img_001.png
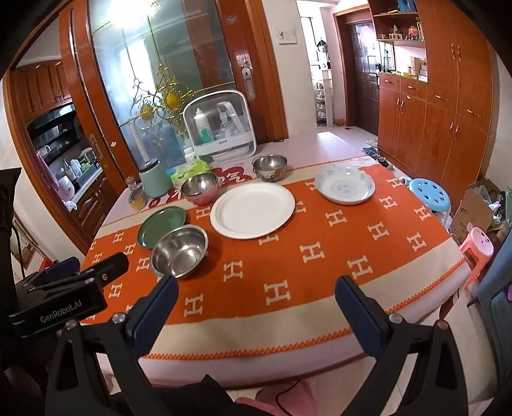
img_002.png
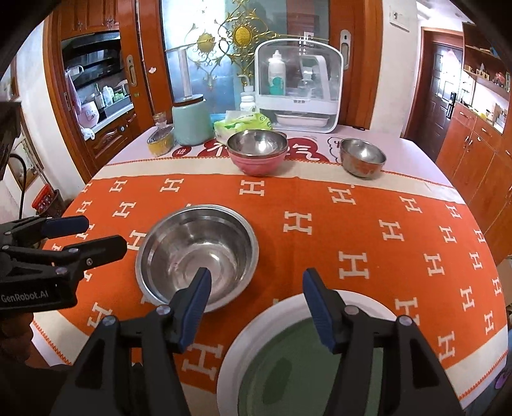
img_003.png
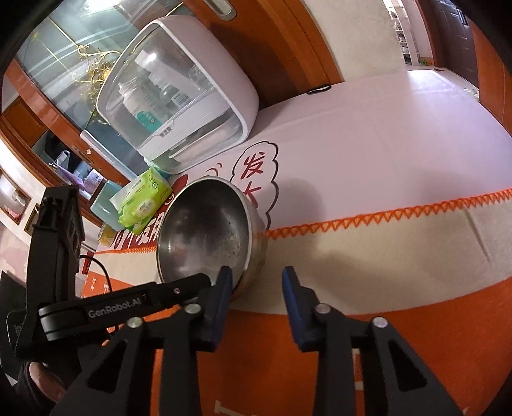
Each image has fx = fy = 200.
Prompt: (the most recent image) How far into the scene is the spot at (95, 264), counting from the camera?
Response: roughly 506 mm

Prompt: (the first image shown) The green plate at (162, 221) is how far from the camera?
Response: roughly 577 mm

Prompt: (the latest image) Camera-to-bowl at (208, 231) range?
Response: roughly 188 mm

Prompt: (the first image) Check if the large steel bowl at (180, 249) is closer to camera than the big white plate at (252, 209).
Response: yes

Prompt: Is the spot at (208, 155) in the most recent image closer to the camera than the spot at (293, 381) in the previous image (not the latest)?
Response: no

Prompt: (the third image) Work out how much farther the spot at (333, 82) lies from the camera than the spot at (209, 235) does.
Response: roughly 113 mm

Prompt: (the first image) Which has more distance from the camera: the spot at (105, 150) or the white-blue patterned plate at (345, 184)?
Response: the spot at (105, 150)

